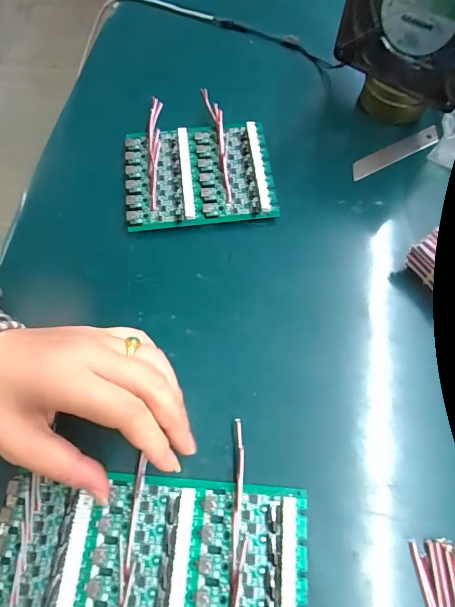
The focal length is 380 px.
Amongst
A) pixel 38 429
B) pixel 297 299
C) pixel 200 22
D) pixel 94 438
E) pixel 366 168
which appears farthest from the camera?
pixel 200 22

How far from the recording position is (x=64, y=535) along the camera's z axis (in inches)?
8.95

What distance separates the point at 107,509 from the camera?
23.5cm

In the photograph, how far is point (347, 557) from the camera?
8.91 inches

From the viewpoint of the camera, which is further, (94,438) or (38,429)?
(94,438)

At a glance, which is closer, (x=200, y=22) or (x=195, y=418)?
(x=195, y=418)

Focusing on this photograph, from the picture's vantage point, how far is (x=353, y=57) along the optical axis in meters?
0.335

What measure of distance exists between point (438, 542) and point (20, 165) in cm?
148.4

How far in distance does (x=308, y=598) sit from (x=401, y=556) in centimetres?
6.1

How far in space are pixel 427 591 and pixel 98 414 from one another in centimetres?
21.5

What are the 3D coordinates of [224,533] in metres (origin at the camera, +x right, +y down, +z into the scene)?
(-0.002, 0.141, 0.230)

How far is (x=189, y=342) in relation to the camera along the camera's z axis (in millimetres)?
281

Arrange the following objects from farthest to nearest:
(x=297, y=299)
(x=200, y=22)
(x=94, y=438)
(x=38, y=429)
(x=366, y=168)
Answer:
1. (x=200, y=22)
2. (x=366, y=168)
3. (x=297, y=299)
4. (x=94, y=438)
5. (x=38, y=429)

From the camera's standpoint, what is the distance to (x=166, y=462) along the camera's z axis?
0.721 feet

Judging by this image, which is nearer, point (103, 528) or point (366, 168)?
point (103, 528)

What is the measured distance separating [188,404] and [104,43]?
19.67 inches

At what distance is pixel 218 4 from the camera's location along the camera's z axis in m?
0.546

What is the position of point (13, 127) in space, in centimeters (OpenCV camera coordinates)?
(-73.4, -60.6, 128.9)

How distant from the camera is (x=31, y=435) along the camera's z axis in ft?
0.683

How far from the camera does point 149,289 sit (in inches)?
11.59

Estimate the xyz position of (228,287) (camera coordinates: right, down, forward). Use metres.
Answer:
(0.001, -0.013, 0.301)

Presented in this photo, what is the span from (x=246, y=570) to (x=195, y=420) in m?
0.092
